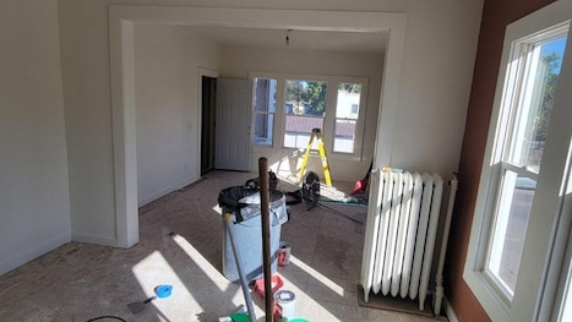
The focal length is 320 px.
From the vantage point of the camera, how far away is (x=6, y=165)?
2.59 meters

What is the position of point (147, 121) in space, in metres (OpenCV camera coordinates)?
(-1.85, -0.53, 4.32)

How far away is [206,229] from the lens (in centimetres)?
373

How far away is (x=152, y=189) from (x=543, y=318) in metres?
4.46

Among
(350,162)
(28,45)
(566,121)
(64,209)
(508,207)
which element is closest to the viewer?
(566,121)

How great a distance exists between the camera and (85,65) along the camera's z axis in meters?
2.89

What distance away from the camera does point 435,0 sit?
7.22 ft

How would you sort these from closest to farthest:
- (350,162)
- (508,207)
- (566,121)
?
(566,121), (508,207), (350,162)

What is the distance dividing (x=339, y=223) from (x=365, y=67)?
3.34 meters

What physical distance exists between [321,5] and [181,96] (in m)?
3.34

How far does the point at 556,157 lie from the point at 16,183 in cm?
363

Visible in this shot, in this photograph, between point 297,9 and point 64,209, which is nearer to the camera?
point 297,9

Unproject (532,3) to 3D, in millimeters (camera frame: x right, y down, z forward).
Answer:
(1286, -825, 1586)

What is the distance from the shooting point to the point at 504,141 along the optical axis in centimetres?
184

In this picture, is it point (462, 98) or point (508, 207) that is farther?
point (462, 98)

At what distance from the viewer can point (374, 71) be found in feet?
19.7

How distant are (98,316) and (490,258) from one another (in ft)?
8.56

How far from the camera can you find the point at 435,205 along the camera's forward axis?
2.17 meters

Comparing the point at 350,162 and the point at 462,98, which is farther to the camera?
the point at 350,162

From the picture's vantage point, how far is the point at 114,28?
275 cm

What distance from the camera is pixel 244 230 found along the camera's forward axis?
2.50 m

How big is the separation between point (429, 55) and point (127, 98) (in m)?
2.57

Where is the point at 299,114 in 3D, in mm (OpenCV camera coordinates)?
(292, -976, 6581)
